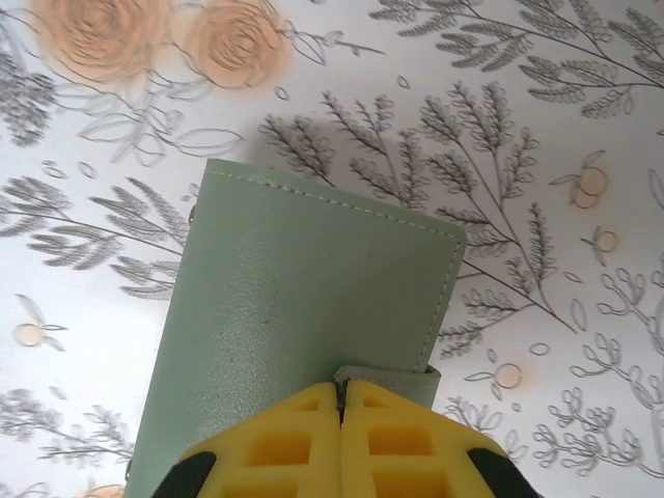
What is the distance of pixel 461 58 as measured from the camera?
124mm

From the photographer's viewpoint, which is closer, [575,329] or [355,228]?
[355,228]

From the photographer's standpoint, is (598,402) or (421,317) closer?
(421,317)

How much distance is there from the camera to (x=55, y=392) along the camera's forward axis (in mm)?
134

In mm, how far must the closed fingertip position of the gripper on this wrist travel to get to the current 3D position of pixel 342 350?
12

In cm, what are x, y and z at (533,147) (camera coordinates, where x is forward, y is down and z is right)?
(12.8, -3.2, 6.3)

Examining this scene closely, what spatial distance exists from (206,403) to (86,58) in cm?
10.9

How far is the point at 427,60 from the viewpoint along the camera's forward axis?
12.4 cm

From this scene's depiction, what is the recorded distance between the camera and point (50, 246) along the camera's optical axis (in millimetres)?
129

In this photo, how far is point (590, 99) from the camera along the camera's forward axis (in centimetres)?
12.6

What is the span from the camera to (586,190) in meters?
0.130

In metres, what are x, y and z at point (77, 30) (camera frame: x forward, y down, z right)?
(0.122, -0.066, -0.078)

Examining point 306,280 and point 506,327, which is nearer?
point 306,280

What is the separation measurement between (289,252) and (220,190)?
0.023m

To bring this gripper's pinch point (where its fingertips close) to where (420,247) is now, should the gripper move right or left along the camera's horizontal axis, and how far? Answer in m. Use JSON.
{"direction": "right", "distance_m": 0.020}

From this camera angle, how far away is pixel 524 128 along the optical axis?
12.7 centimetres

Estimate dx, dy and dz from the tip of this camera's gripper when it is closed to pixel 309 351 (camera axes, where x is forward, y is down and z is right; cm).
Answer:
(0.4, -1.1, -0.7)

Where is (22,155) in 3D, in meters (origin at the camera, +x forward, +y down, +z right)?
(0.125, -0.029, -0.098)

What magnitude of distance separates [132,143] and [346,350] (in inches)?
3.60

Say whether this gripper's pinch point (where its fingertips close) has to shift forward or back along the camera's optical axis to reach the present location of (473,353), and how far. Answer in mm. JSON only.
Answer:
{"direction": "forward", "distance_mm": 42}

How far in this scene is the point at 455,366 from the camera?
13.6 centimetres

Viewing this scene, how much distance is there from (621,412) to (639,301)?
39mm

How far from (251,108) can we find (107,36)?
0.159 ft

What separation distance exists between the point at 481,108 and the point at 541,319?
7.2cm

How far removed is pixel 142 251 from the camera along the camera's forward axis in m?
0.129
